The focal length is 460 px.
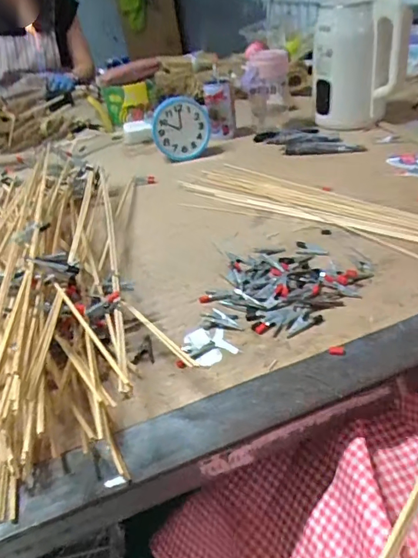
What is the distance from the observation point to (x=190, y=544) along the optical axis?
0.531 meters

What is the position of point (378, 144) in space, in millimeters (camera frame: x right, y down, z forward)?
(328, -261, 891)

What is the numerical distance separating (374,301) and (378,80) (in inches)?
24.55

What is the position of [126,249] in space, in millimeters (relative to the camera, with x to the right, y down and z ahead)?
(-117, -42, 647)

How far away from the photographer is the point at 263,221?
69.3 centimetres

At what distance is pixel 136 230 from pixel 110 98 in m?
0.563

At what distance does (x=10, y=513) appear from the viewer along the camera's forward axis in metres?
0.355

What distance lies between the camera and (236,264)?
590 mm

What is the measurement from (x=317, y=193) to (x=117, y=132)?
0.586 meters

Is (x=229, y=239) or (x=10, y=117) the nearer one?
(x=229, y=239)

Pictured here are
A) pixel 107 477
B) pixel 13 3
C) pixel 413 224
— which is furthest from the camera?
pixel 13 3

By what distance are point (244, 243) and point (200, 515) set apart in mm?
346

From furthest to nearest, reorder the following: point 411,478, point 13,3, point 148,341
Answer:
point 13,3 > point 148,341 > point 411,478

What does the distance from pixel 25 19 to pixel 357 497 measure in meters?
1.395

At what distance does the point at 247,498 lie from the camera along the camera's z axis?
49.5 cm

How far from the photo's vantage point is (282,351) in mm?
469

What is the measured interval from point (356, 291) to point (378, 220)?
166 millimetres

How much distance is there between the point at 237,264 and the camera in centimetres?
59.2

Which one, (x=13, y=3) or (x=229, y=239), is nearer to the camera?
(x=229, y=239)

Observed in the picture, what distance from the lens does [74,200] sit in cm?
79.5

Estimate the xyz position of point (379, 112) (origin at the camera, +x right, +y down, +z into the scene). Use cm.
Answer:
(37.6, -36.7, 101.5)

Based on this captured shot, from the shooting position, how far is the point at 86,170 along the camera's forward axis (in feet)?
2.602

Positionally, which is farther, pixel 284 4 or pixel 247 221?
pixel 284 4
